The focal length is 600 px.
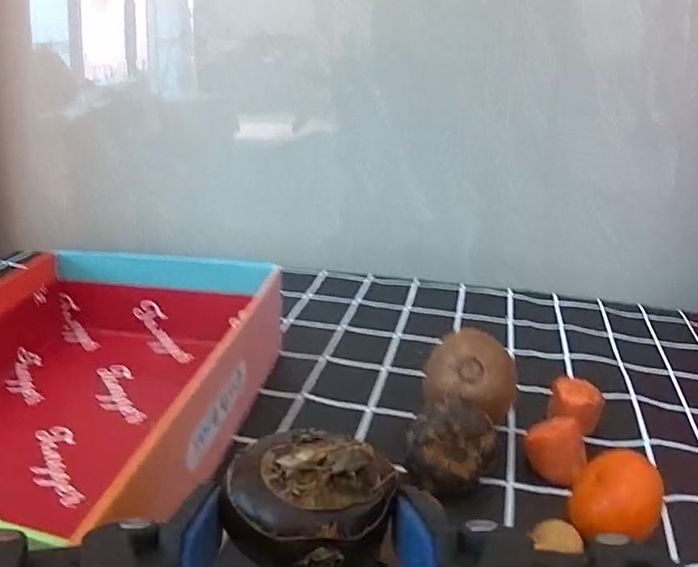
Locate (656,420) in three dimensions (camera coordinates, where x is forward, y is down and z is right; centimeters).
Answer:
(33.0, 7.8, 19.0)

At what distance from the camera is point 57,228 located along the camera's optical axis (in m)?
0.640

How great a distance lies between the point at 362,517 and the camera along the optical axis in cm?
12.0

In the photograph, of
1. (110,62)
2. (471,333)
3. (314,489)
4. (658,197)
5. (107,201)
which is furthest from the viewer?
(107,201)

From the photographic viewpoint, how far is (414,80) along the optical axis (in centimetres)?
51.4

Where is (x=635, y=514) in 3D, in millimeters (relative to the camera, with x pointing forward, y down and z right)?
(216, 91, 120)

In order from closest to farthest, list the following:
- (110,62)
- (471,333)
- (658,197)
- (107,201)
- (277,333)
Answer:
(471,333)
(277,333)
(658,197)
(110,62)
(107,201)

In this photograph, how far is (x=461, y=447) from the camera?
0.867 feet

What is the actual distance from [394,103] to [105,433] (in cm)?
37.1

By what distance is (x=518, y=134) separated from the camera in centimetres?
50.9

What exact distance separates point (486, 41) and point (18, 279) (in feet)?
1.365

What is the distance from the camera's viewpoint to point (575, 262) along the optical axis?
0.533 meters

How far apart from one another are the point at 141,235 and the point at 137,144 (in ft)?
0.322

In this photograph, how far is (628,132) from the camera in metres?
0.485

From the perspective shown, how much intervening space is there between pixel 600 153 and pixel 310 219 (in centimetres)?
27.6

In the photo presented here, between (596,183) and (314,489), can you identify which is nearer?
(314,489)

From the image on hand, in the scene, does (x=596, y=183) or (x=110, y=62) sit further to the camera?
(x=110, y=62)

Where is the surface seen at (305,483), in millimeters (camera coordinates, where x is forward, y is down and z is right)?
(126, 43, -9)

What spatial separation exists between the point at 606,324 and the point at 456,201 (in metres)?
0.174

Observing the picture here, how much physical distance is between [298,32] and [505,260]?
11.04 inches

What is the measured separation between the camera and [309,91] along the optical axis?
0.535m

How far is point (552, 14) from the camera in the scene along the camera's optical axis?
0.467m

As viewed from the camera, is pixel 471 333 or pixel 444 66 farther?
pixel 444 66
